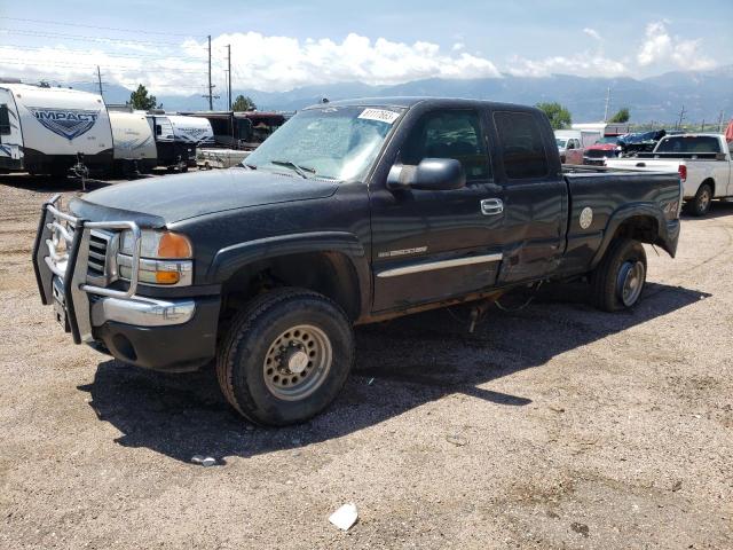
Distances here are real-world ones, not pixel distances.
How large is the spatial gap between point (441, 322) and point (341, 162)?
7.23ft

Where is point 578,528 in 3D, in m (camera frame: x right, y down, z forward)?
(0.96, 1.14, 2.95)

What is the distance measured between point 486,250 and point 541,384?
1.02 meters

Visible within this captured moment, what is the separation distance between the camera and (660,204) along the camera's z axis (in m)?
6.43

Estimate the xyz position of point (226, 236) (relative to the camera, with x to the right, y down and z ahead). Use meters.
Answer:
(-0.72, -0.20, 3.38)

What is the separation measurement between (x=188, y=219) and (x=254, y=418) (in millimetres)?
1173

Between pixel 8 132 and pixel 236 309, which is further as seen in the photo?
pixel 8 132

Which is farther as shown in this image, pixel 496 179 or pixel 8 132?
pixel 8 132

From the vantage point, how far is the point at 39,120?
16.8 m

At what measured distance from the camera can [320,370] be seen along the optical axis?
12.9 ft

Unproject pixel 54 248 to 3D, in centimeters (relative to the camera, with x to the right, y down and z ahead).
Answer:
(-198, -17, 416)

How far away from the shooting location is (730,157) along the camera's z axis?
14.5 m

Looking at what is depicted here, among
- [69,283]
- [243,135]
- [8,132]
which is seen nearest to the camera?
[69,283]

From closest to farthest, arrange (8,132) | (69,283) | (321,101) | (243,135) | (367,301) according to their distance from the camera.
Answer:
(69,283)
(367,301)
(321,101)
(8,132)
(243,135)

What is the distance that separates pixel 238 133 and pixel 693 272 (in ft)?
77.5

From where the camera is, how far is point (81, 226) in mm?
3492

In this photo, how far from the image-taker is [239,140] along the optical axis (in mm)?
28812

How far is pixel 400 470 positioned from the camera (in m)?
3.40

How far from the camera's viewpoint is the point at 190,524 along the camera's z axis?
9.53 ft

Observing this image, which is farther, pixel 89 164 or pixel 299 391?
pixel 89 164

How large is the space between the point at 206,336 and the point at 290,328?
0.48 meters

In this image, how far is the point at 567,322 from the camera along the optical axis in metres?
6.08

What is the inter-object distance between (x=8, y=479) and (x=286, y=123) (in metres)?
3.13
